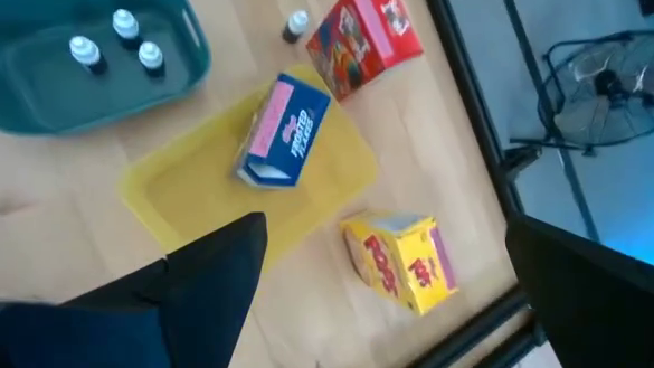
Q1. Is the right half of the image free of the part of the yellow tray seen at (185,196)? Answer in JSON.
A1. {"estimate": "yes"}

Q2. If the camera were level and pointing due north, would the yellow tray seen at (185,196) be toward the east or west? Answer in JSON.
A2. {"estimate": "west"}

